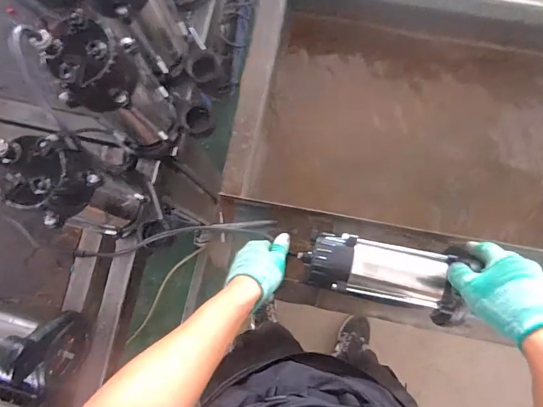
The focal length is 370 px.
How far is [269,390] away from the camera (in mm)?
428

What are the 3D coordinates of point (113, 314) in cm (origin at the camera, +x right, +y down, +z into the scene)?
(-26.7, 19.0, 60.7)

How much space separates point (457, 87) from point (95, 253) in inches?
28.91

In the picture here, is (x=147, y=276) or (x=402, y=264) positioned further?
(x=147, y=276)

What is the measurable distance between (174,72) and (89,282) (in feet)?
1.279

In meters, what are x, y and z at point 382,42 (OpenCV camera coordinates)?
(0.226, -0.322, 0.796)

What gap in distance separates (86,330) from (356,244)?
18.61 inches

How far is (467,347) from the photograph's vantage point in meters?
1.214

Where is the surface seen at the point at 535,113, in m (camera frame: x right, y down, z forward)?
(0.504, -0.167, 0.729)

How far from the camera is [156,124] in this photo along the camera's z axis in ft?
1.999

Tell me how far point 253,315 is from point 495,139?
35.49 inches

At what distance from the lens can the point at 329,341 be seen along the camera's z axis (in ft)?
4.307

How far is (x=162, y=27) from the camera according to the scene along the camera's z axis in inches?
23.79

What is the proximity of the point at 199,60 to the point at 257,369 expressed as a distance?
1.648 ft

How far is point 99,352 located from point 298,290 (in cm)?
34.8

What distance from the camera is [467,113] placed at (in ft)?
2.418

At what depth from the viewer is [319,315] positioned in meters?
1.324

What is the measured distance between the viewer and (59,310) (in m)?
0.613

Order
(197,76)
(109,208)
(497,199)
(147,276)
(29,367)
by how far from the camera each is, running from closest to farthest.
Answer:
1. (29,367)
2. (109,208)
3. (197,76)
4. (497,199)
5. (147,276)

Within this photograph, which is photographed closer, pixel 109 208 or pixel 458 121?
pixel 109 208

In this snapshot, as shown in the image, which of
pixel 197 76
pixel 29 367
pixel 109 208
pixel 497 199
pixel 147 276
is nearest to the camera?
pixel 29 367

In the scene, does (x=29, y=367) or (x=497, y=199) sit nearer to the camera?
(x=29, y=367)

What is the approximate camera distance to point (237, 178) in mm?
652
